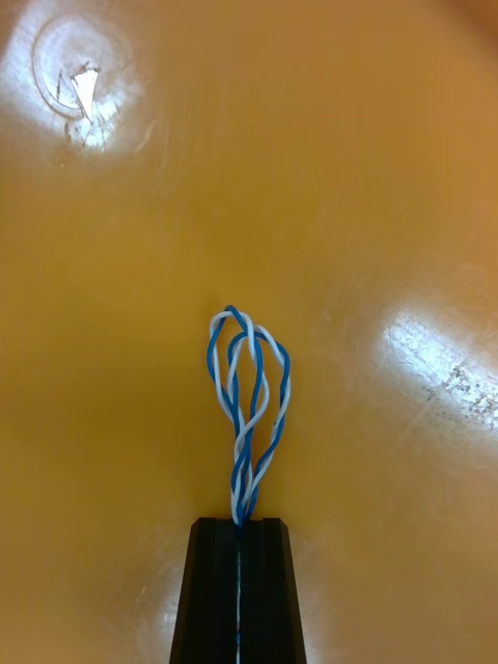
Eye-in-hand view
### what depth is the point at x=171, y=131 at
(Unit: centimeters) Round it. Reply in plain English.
The camera is separated from the point at x=171, y=131 by 9 centimeters.

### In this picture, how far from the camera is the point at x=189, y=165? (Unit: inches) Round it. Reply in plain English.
The camera sees the point at x=189, y=165 at a depth of 4 inches.

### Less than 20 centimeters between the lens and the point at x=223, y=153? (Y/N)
Y

